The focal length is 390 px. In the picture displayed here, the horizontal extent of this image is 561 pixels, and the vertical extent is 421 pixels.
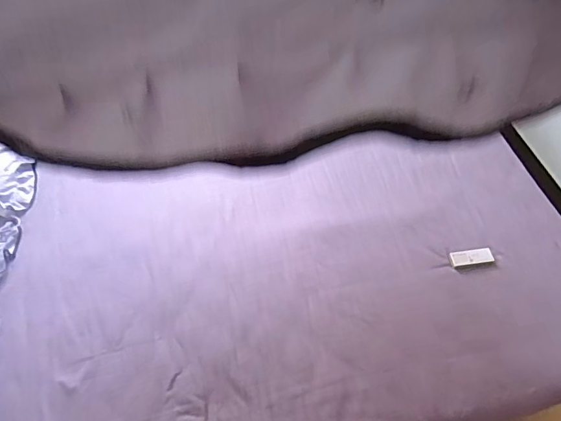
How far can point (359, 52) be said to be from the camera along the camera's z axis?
215 millimetres

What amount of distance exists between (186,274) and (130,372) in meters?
0.30

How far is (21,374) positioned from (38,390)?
7.3 cm

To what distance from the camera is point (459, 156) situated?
1.42 meters

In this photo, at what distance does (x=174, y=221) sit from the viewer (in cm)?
128.2

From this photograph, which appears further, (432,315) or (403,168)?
(403,168)

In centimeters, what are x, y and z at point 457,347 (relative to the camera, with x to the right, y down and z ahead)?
(47.8, 37.0, 105.2)

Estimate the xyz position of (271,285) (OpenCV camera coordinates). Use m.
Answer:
(-0.026, 0.220, 1.146)

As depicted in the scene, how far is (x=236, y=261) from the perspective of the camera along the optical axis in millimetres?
1194

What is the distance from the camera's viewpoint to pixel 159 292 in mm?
1137

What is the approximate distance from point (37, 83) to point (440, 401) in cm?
106.9

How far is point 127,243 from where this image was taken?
4.061ft

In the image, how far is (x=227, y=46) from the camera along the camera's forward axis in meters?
0.22

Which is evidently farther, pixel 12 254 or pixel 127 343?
pixel 12 254

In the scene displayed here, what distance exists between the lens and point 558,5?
0.695 ft

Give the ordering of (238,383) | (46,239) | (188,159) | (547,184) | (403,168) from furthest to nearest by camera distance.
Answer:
1. (547,184)
2. (403,168)
3. (46,239)
4. (238,383)
5. (188,159)

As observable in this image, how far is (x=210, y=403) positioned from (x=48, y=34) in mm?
968

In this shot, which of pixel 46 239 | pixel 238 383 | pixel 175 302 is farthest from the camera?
pixel 46 239

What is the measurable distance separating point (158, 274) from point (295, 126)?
1.04 m

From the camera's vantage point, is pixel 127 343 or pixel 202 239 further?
pixel 202 239

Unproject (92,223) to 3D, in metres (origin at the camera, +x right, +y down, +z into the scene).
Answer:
(-0.607, 0.043, 1.262)

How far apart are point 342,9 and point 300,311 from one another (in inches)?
38.11

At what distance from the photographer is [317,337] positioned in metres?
1.06
